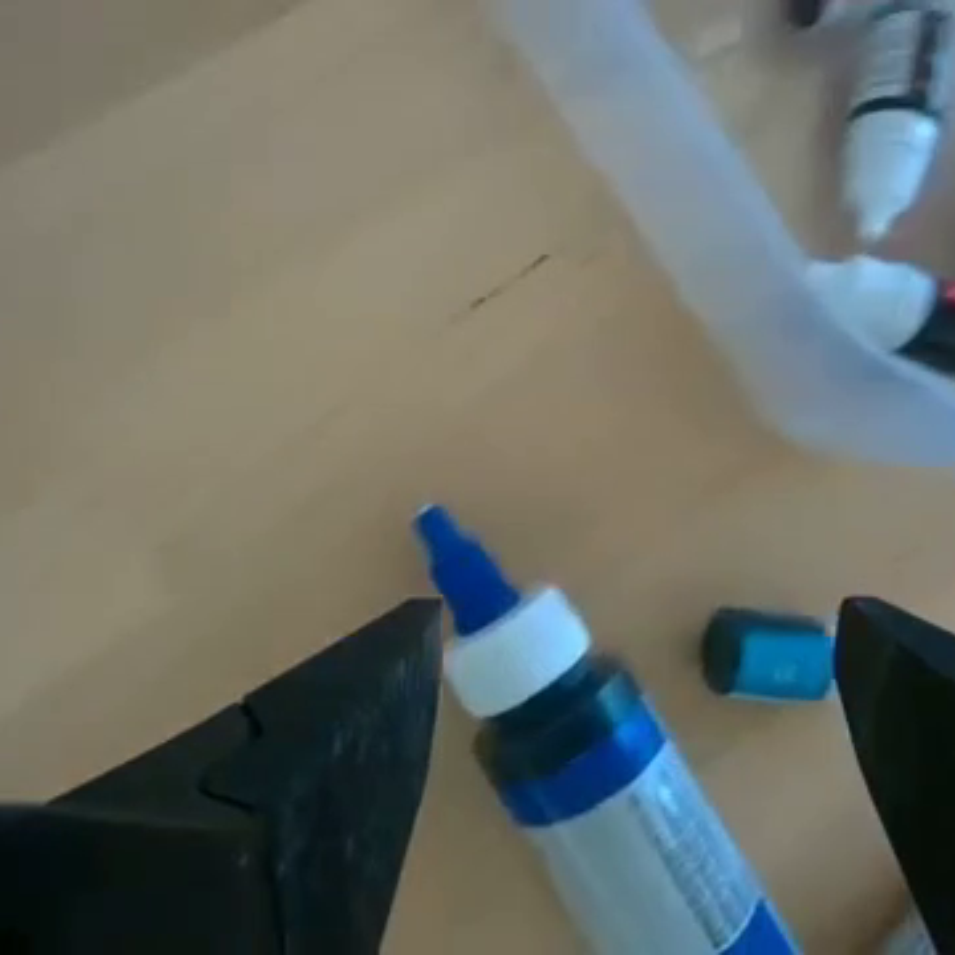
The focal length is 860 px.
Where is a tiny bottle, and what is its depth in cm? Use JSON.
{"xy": [890, 120], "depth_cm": 19.5}
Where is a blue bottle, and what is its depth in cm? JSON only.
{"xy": [653, 879], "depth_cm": 15.8}
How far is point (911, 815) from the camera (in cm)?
8.5
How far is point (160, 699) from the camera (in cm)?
17.5
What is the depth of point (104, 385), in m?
0.177
